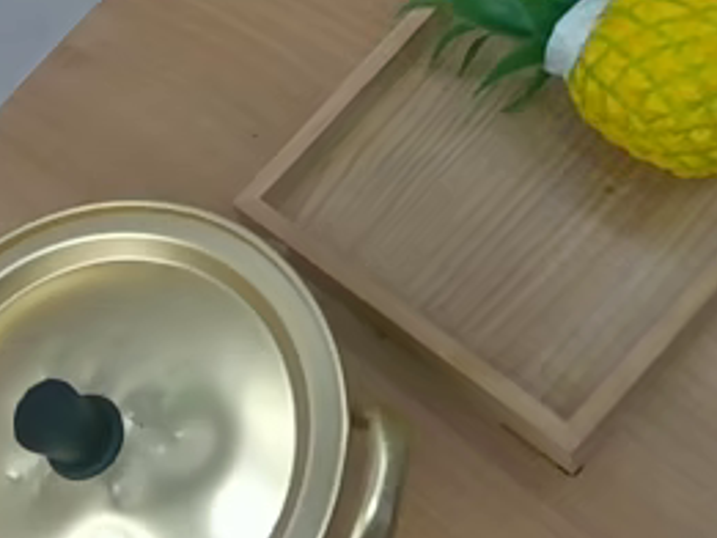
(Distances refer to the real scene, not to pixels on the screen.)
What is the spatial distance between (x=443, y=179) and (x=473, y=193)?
13 millimetres

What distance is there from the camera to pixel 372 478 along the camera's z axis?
285 millimetres

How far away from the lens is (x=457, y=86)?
0.440 meters

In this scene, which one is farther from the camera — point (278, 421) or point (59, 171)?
point (59, 171)

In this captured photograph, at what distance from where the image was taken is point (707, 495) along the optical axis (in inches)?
14.21

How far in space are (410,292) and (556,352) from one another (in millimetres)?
57

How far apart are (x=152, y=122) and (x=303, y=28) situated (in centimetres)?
7.7

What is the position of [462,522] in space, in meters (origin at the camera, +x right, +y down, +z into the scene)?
(0.036, 0.088, 0.371)

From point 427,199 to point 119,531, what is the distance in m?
0.179

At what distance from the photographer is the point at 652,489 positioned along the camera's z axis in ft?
1.197

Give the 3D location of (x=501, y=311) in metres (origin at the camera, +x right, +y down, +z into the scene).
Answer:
(0.050, 0.016, 0.394)

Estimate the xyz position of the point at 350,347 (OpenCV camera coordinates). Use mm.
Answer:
(-4, 30, 409)

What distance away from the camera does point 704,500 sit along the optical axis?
361 millimetres

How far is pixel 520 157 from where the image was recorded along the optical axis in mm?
421

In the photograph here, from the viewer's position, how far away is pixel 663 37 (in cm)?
36.4

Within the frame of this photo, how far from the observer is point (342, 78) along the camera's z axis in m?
0.465

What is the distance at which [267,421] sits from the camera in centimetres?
32.2

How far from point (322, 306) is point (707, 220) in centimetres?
13.9

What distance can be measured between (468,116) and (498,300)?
80 mm
